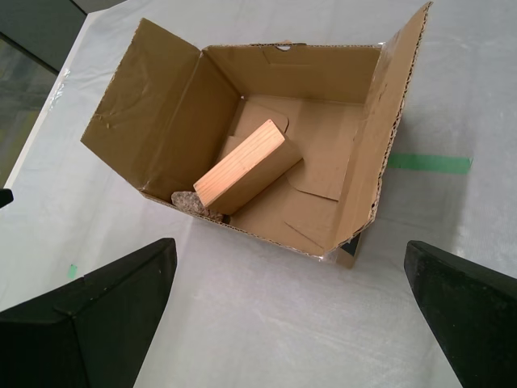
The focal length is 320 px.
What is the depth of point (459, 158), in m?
0.325
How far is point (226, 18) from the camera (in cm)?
56.0
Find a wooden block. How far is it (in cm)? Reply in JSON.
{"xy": [266, 153], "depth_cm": 34.6}
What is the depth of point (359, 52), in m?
0.297
